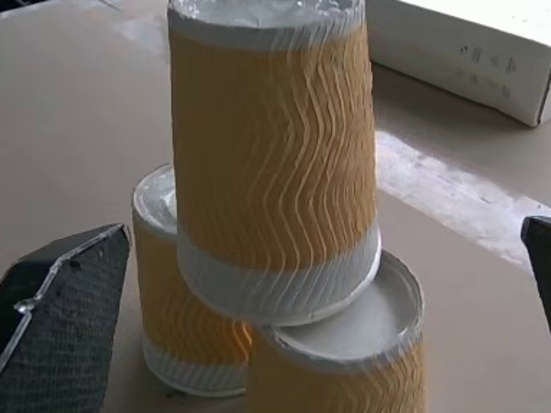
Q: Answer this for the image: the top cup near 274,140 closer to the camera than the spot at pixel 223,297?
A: yes
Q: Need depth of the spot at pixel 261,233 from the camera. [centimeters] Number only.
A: 15.1
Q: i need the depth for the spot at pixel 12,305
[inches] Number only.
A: 2.7
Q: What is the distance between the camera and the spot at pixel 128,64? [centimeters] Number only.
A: 52.3
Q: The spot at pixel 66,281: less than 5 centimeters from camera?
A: no
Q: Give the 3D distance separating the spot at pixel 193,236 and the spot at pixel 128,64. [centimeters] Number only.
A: 40.3
